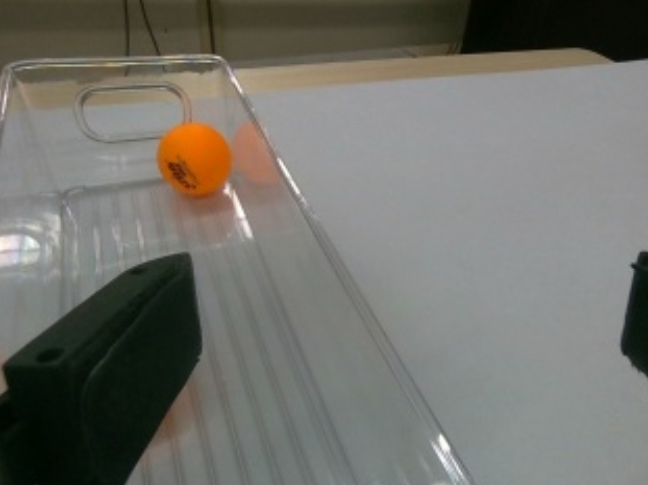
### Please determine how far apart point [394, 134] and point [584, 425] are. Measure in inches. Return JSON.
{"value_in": 9.5}

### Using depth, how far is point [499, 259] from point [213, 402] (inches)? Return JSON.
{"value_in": 6.7}

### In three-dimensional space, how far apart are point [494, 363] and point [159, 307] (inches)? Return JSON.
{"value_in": 6.7}

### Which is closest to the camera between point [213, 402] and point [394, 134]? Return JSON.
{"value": "point [213, 402]"}

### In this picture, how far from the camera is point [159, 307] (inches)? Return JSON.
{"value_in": 3.1}

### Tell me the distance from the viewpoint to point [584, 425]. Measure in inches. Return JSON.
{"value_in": 7.2}

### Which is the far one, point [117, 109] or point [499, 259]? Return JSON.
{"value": "point [117, 109]"}

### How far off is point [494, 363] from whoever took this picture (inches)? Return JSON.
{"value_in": 8.0}

